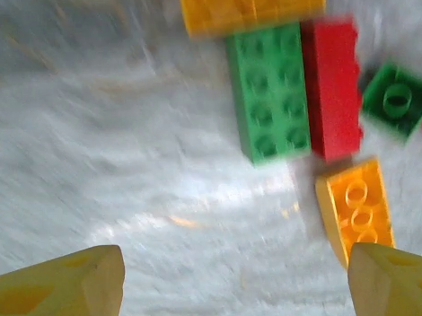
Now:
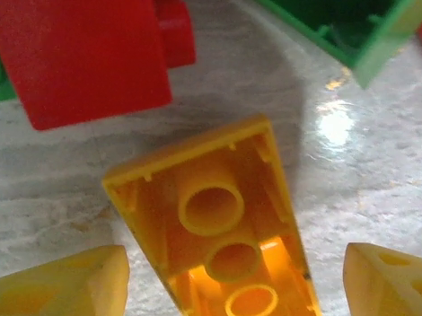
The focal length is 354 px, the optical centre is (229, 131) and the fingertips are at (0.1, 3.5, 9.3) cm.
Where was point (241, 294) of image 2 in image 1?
[363, 235]
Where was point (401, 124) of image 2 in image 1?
[418, 161]
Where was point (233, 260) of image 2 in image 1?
[361, 219]
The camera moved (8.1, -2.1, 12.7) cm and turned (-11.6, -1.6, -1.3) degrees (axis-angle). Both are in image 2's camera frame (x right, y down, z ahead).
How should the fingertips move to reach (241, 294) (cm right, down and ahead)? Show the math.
Match in image 1: (363, 235)
Lens distortion: small
Without the rotation = (363, 235) rotated by (11.6, 1.6, 1.3) degrees = (368, 164)
Shift in y = 164 - 294 = -130 px
Pixels from centre = 164 - 131 = 33 px
Depth = (focal length * move down - pixels from centre * move ahead) / shift = (354 * (-2.1) - 33 * 12.7) / (-130) = (-743.4 - 419.1) / (-130) = -1162.5 / (-130) = 8.9 cm
Right of the camera = (x - centre x) * depth / focal length = (241 - 229) * 8.9 / 354 = 0.3 cm
Down from the camera = (y - centre y) * depth / focal length = (294 - 131) * 8.9 / 354 = 4.1 cm
From the fingertips = (right, down, depth) - fingertips = (0.3, 4.1, 8.9) - (0.1, 3.5, 9.3) = (0.2, 0.6, -0.4) cm
Between the fingers? yes
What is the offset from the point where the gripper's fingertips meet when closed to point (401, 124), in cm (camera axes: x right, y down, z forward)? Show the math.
Match in image 1: (418, 161)
Lens distortion: small, but the shift is too small to rely on once the turn is undone
Depth: about 9.9 cm
Right of the camera = (x - centre x) * depth / focal length = (401 - 229) * 9.9 / 354 = 4.8 cm
Down from the camera = (y - centre y) * depth / focal length = (124 - 131) * 9.9 / 354 = -0.2 cm
From the fingertips = (right, down, depth) - fingertips = (4.8, -0.2, 9.9) - (0.1, 3.5, 9.3) = (4.7, -3.7, 0.6) cm
Between the fingers? no
